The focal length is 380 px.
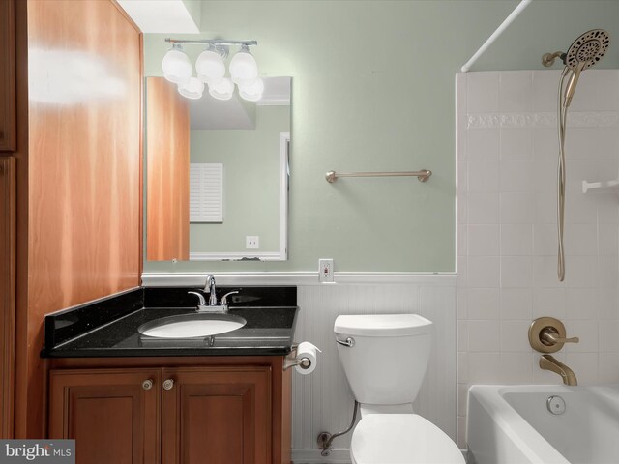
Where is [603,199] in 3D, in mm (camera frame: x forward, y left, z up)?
(1778, -1382, 153)

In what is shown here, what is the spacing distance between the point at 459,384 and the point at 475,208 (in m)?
0.84

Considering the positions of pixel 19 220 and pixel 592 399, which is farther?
pixel 592 399

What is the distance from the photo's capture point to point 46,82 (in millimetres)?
1161

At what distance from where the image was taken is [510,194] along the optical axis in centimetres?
178

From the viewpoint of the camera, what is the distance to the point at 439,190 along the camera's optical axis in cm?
182

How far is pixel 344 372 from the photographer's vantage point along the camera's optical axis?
1712 millimetres

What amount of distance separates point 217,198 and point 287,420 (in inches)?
39.8

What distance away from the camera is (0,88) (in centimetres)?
107

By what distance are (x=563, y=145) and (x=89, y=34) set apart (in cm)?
195

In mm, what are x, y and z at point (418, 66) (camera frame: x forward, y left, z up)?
(1818, -524, 798)

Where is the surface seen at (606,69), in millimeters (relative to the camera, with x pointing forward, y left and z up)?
(1789, -1408, 772)

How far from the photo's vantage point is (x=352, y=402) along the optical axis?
181cm

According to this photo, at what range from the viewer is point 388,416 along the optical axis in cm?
146

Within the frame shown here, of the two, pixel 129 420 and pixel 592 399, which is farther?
pixel 592 399

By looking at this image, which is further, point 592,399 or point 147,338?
point 592,399

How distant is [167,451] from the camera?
45.3 inches

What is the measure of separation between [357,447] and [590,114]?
1.80m

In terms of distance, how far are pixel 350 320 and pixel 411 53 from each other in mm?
1295

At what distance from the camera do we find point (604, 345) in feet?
5.83

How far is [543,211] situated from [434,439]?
115 cm
